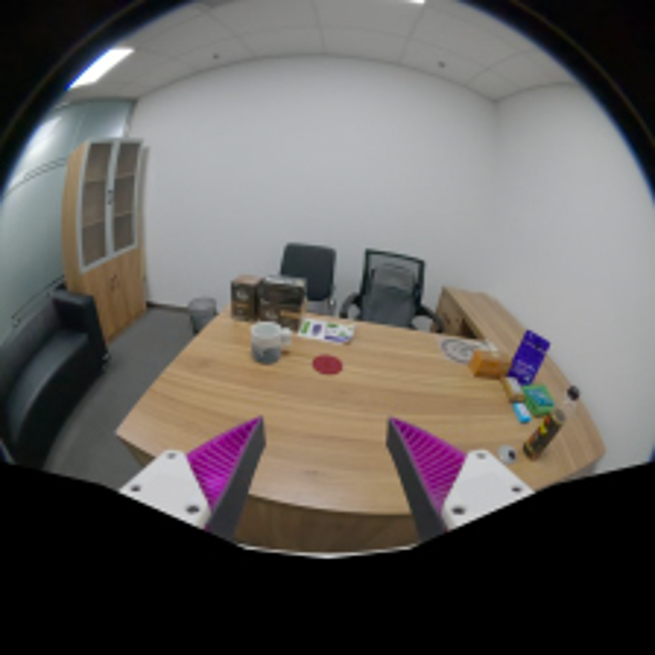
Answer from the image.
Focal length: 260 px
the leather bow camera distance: can't see any leather bow
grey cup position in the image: (270,343)
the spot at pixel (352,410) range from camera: 2 ft
